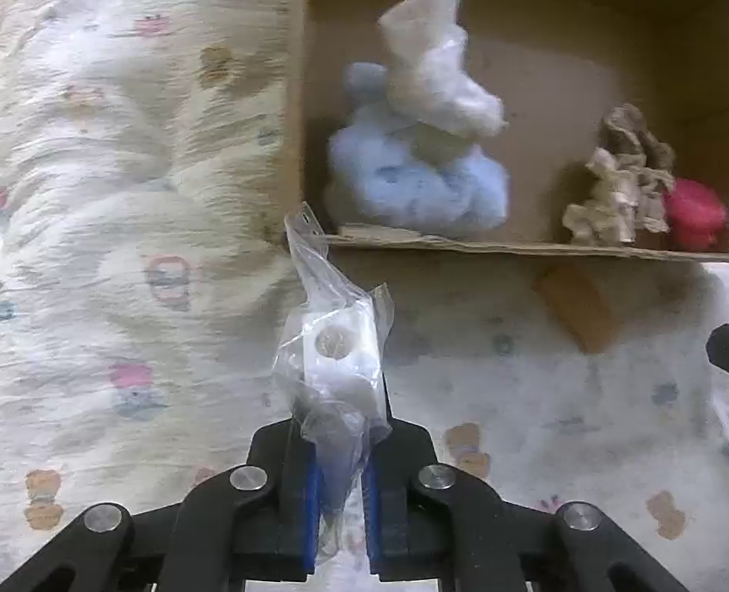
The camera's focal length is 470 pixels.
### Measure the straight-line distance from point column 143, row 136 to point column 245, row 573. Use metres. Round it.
0.23 metres.

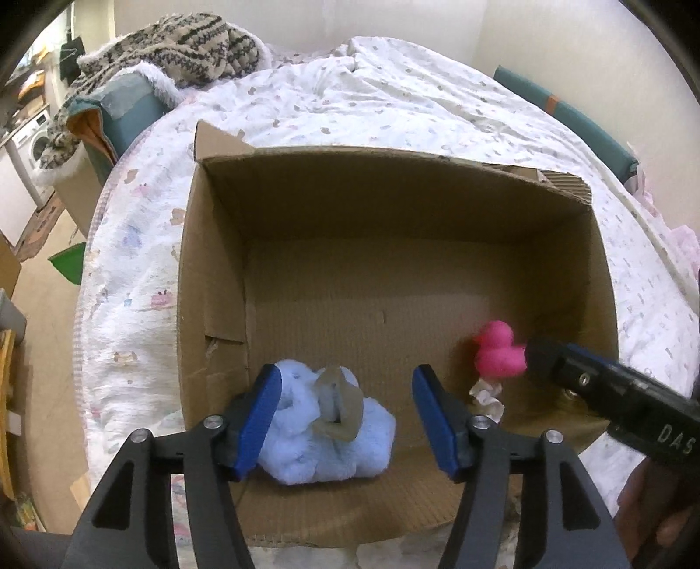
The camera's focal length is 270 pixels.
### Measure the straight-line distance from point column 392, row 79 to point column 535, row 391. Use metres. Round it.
0.93 metres.

